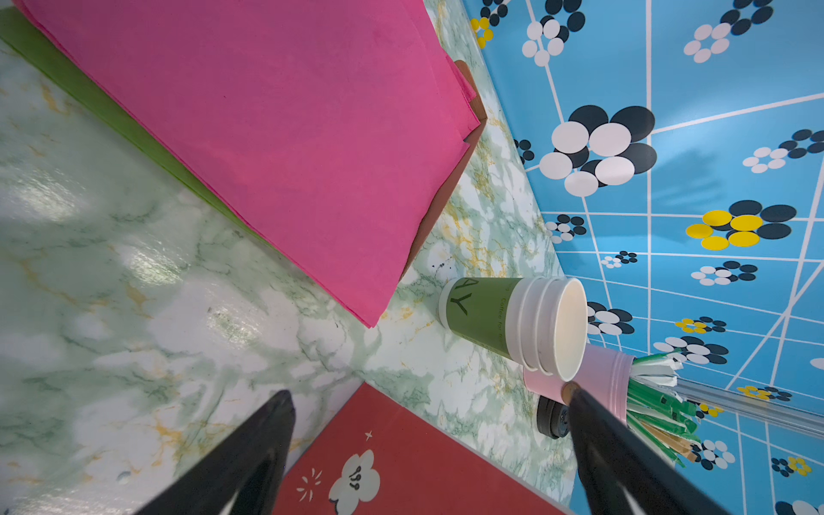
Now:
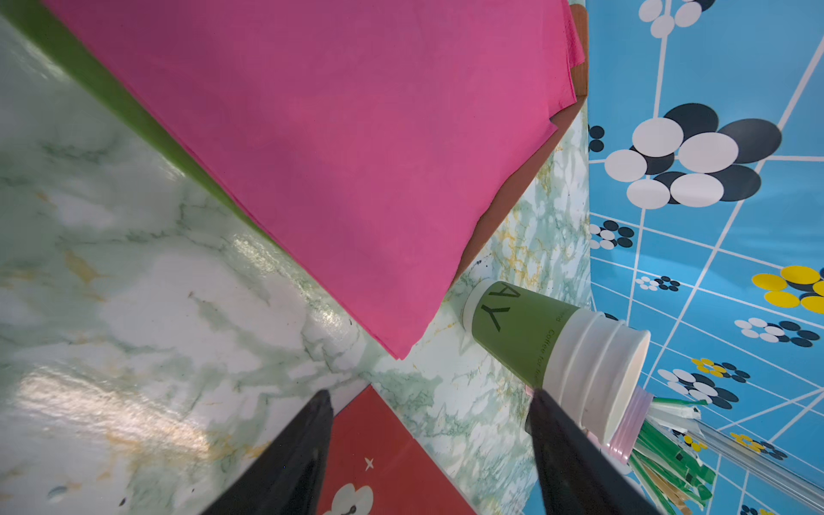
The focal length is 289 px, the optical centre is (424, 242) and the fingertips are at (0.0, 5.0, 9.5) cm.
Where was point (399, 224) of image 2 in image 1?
[350, 226]
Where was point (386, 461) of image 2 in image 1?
[382, 428]
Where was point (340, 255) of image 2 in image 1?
[308, 247]
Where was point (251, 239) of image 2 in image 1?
[249, 262]
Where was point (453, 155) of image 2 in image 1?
[384, 175]
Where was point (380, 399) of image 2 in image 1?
[376, 390]
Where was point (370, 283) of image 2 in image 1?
[334, 267]
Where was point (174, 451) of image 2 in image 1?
[207, 442]
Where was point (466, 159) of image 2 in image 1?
[396, 177]
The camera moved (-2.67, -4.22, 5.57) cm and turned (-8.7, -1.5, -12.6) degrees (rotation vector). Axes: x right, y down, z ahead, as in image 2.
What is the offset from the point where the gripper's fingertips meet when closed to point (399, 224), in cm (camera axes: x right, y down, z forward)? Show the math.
In image 1: (350, 226)
Lens distortion: small
With the camera's turn undone = (350, 226) rotated by (8.7, 1.5, 12.6) degrees = (366, 166)
Parallax in y = 166 - 224 = -58 px
Pixels from centre = 166 - 242 = -76 px
Depth = (focal length * move down - pixels from centre * move ahead) / parallax = (289 * (-4.22) - (-76) * 5.57) / (-58) = (-1219.58 - (-423.32)) / (-58) = -796.26 / (-58) = 13.7 cm
Right of the camera = (x - centre x) * depth / focal length = (399 - 424) * 13.7 / 289 = -1.2 cm
Down from the camera = (y - centre y) * depth / focal length = (224 - 242) * 13.7 / 289 = -0.9 cm
From the fingertips = (right, down, depth) - fingertips = (-1.2, -0.9, 13.7) - (0.0, 5.0, 9.5) = (-1.2, -5.9, 4.2) cm
Would the fingertips close on that exact spot? no
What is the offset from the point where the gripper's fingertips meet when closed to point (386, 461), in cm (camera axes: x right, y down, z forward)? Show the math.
In image 1: (382, 428)
Lens distortion: small
With the camera's turn undone = (382, 428) rotated by (8.7, 1.5, 12.6) degrees = (361, 359)
Parallax in y = 359 - 461 = -102 px
Pixels from centre = 359 - 242 = 117 px
Depth = (focal length * move down - pixels from centre * move ahead) / parallax = (289 * (-4.22) - 117 * 5.57) / (-102) = (-1219.58 - 651.69) / (-102) = -1871.27 / (-102) = 18.3 cm
Right of the camera: about -2.5 cm
Down from the camera: about 13.1 cm
From the fingertips = (right, down, depth) - fingertips = (-2.5, 13.1, 18.3) - (0.0, 5.0, 9.5) = (-2.5, 8.1, 8.8) cm
Would the fingertips close on that exact spot? no
